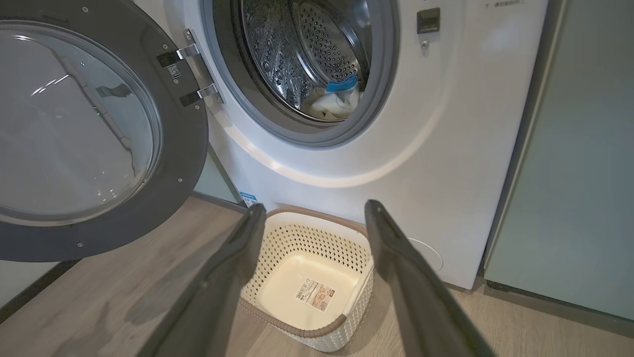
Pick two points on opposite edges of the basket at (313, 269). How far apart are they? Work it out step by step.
Actual size ~ 23.7 cm
Endpoints: (290, 336), (333, 216)
Size in the image = sqrt((333 - 290)**2 + (336 - 216)**2) = 127 px
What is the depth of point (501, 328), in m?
0.416
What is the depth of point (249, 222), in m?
0.091
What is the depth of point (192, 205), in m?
0.997
